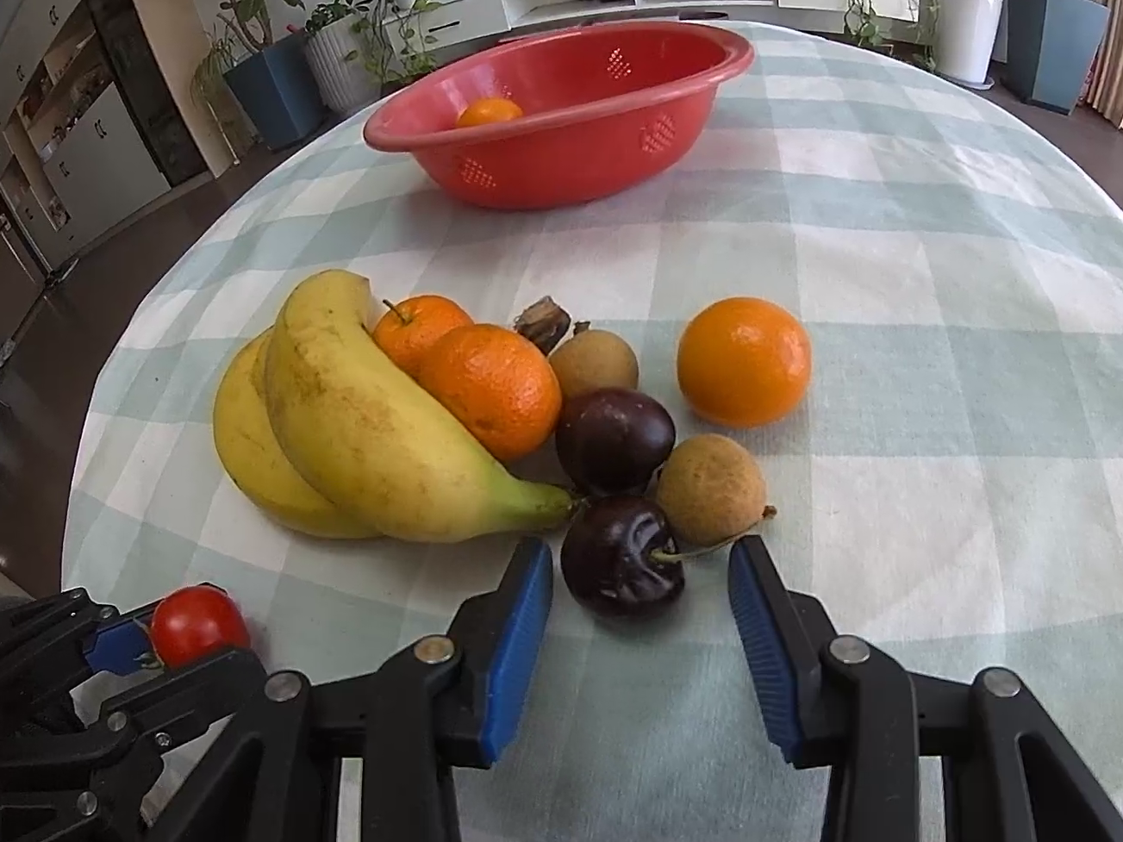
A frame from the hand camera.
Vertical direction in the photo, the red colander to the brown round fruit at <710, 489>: down.
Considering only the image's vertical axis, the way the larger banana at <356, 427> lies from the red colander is down.
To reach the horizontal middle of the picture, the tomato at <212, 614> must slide right.
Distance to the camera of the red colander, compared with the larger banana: farther.
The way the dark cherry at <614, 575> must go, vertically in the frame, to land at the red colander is up.
